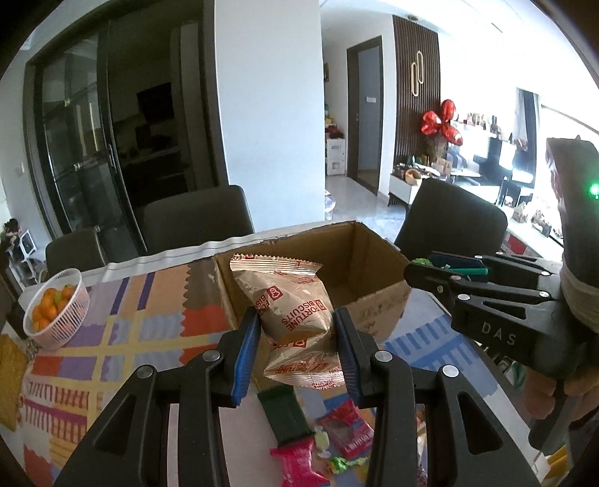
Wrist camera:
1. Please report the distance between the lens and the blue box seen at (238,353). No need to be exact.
not in the image
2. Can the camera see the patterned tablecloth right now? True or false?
true
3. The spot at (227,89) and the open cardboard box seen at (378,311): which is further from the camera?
the spot at (227,89)
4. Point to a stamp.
not found
